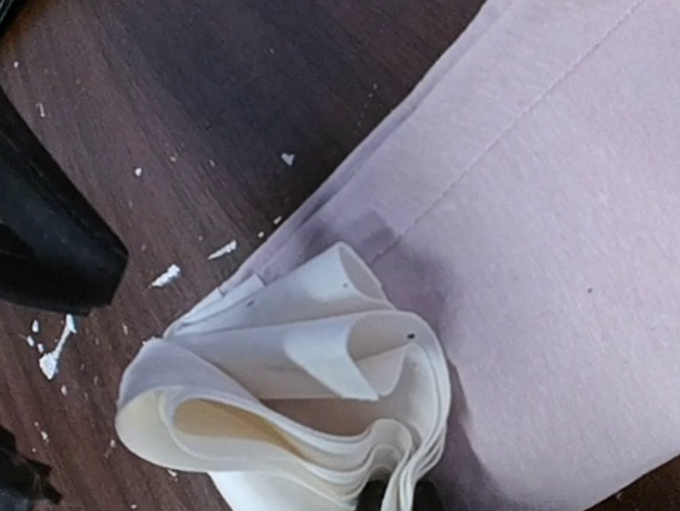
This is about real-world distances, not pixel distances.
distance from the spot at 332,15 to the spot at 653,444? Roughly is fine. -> approx. 12 cm
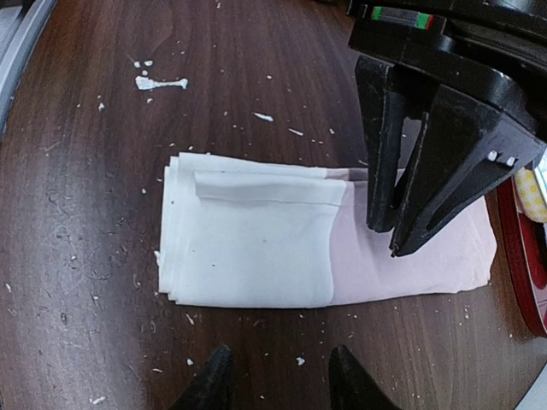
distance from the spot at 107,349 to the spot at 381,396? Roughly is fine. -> approx. 11 cm
